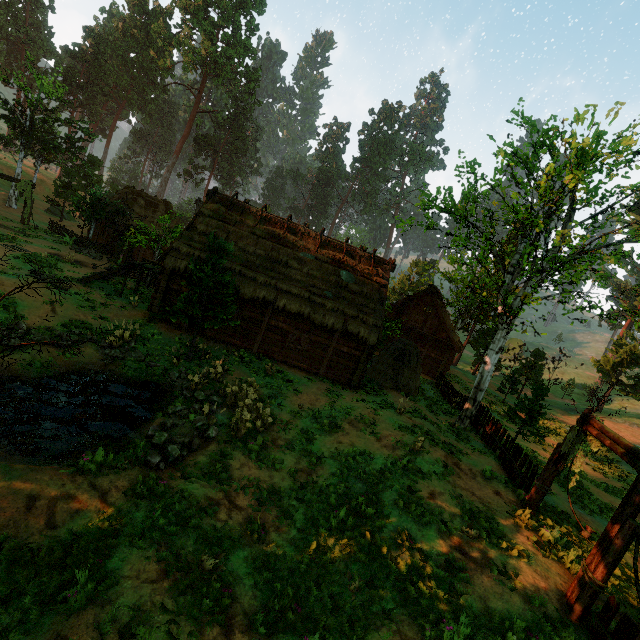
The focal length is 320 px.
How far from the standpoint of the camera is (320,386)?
1700 cm

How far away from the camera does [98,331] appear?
1499cm

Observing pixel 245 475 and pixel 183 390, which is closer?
pixel 245 475

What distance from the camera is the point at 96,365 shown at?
13.4m

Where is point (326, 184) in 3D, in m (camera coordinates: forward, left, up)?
(71.38, -1.45, 30.22)

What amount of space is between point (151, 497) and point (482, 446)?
13.4 m

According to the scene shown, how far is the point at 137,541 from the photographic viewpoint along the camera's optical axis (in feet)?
21.8

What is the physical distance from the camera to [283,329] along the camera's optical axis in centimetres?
1800

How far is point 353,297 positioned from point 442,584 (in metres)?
13.7

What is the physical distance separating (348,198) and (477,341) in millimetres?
51045

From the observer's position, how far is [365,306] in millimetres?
18766

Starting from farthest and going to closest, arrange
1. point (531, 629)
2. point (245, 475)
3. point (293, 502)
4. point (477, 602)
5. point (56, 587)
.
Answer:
point (245, 475)
point (293, 502)
point (477, 602)
point (531, 629)
point (56, 587)

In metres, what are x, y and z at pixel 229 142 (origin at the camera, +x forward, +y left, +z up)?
(63.38, 17.92, 35.15)

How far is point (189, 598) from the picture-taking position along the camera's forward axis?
600 centimetres

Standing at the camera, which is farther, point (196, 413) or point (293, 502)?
point (196, 413)

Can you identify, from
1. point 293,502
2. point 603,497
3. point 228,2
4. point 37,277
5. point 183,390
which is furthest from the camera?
point 228,2

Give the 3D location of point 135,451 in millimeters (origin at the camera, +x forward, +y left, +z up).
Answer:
(9336, 5383, -3836)

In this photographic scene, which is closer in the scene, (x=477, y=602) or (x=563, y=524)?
(x=477, y=602)

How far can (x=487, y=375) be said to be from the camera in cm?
1633

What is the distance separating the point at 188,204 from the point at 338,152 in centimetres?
3596

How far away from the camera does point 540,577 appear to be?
754 cm

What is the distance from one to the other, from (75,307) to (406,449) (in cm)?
1669

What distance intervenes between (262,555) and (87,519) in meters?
3.99
